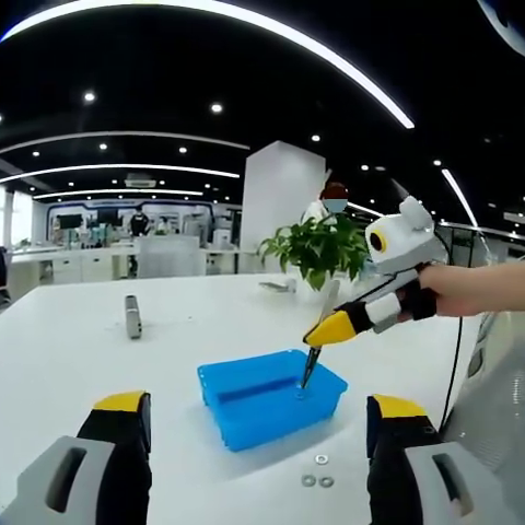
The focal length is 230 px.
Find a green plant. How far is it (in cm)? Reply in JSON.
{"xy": [327, 246], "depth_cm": 72.2}
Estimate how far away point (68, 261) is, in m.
1.832
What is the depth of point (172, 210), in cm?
474.3
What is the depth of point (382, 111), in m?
1.847
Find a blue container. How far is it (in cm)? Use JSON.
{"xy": [254, 396], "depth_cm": 31.0}
